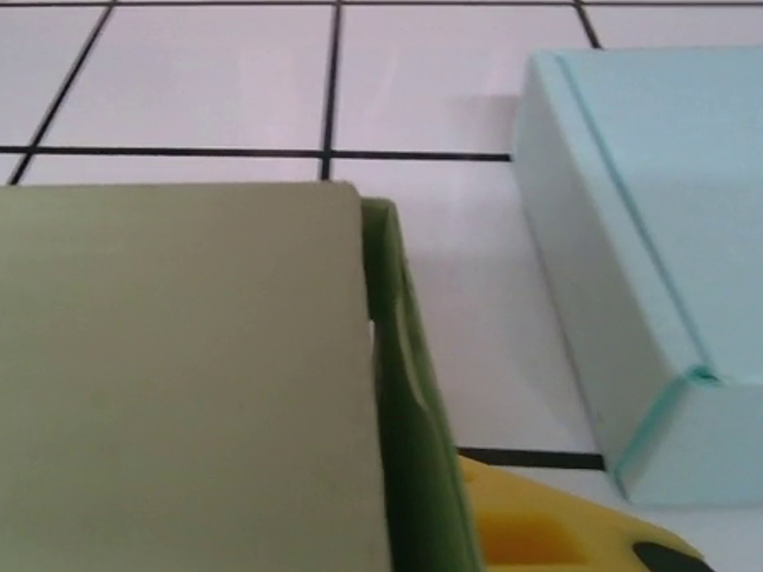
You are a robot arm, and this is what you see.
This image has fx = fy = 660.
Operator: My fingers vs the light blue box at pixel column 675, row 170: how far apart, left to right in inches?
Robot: Right by 3.1 in
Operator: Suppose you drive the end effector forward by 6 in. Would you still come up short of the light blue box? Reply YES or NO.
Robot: NO
